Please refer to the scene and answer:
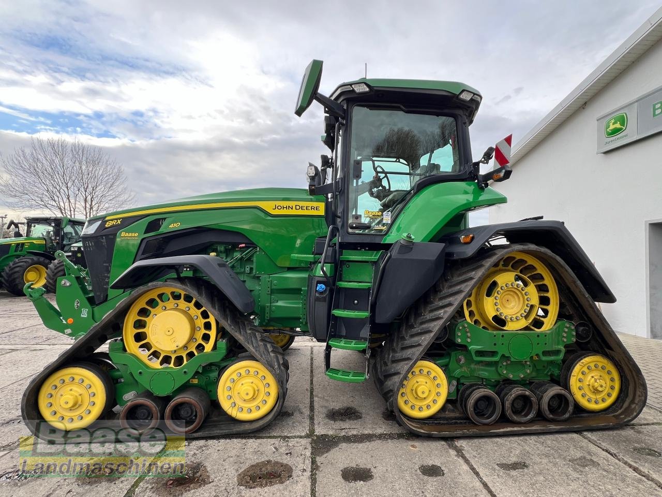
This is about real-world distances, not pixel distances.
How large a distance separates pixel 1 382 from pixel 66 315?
141 cm

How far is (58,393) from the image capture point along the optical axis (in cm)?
261

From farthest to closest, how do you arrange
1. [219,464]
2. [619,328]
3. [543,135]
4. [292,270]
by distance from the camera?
[543,135] > [619,328] > [292,270] > [219,464]

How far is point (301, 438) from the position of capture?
266 centimetres

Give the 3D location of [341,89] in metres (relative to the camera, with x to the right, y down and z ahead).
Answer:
(0.09, -1.38, 3.01)

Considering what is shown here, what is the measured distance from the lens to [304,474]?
2.22m

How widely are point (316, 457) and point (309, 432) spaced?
0.35m

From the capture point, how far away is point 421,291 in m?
2.75

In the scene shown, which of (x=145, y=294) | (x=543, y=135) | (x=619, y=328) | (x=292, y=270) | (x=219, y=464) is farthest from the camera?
(x=543, y=135)

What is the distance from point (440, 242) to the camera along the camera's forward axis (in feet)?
10.2

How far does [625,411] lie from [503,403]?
1053 mm

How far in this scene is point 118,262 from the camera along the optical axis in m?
3.44

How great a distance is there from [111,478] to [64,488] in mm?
242

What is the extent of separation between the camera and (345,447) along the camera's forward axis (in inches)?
100

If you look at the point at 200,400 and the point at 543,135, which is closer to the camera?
the point at 200,400

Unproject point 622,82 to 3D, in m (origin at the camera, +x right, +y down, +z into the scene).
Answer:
(5.76, -3.29, 6.86)

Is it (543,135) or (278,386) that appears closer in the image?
(278,386)

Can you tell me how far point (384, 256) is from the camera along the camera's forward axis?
293cm

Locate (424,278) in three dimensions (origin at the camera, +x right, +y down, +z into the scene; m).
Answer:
(0.74, 0.23, 2.73)

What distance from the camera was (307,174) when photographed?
3.08m

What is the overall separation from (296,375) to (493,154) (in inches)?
123

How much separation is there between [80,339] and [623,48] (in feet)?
30.5

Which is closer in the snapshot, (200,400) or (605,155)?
(200,400)
